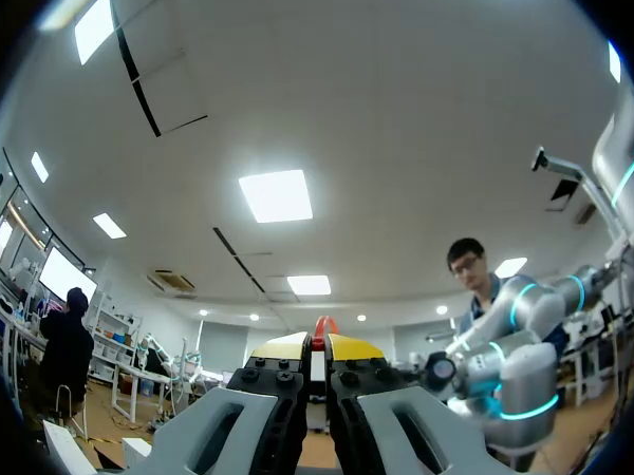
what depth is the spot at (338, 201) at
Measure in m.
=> 2.07
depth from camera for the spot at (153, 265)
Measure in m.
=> 3.27
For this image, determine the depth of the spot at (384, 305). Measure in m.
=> 3.90
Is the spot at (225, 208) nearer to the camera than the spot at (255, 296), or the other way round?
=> spot at (225, 208)
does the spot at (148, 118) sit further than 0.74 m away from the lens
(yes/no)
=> Yes.
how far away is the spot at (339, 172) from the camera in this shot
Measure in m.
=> 1.82
